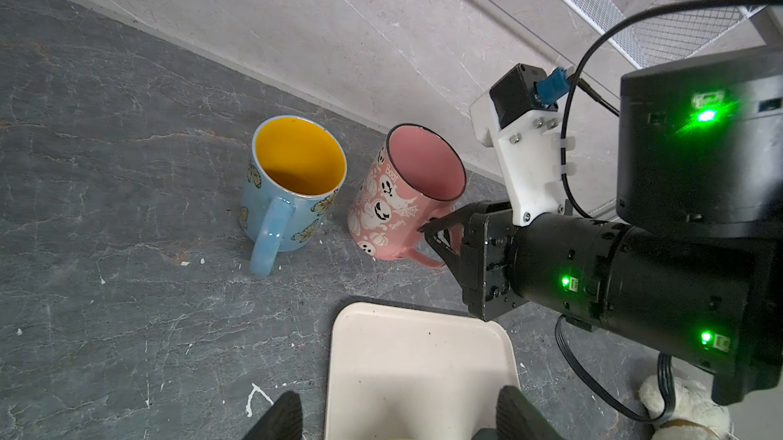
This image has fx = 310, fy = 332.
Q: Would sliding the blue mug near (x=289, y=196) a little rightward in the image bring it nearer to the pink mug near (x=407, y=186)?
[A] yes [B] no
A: A
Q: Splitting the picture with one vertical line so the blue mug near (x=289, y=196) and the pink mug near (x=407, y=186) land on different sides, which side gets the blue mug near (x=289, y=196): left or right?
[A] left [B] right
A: A
